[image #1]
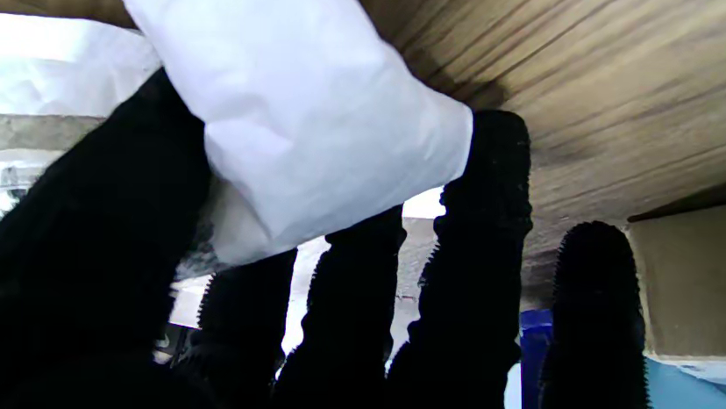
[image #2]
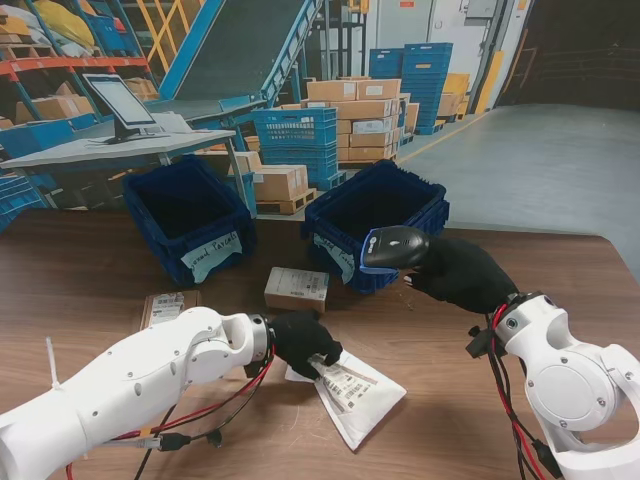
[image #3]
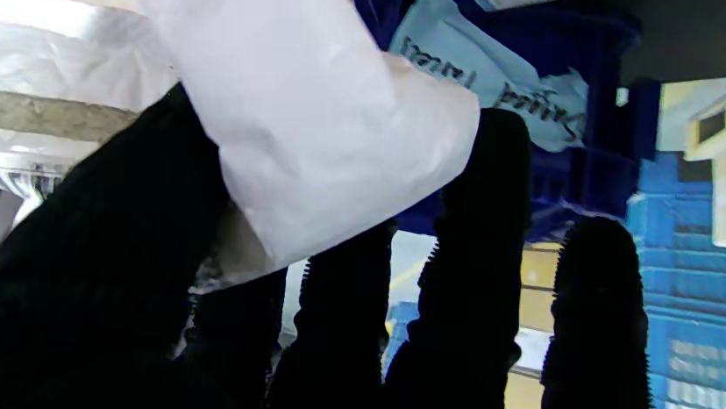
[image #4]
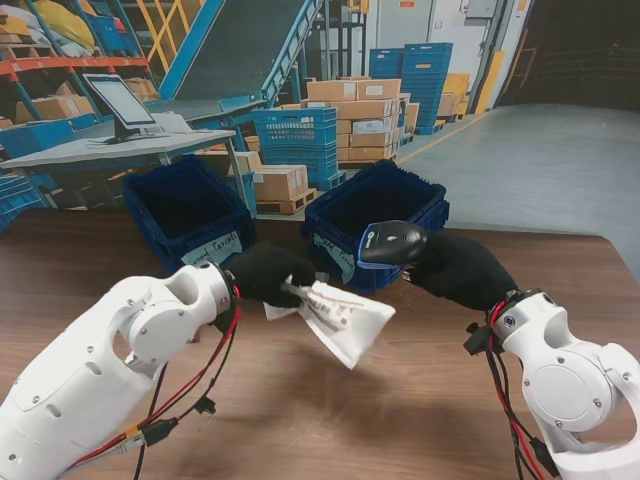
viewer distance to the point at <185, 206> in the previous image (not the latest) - 3 in.
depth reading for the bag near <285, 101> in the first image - 3 in.
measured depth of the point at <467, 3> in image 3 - 12 in.
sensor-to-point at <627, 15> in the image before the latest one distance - 12 in.
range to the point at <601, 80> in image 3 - 12 in.
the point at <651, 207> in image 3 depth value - 18 in.
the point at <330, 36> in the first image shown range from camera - 3 in.
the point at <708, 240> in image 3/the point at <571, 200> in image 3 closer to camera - The point at <571, 200> in image 3.
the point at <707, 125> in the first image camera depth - 5 in.
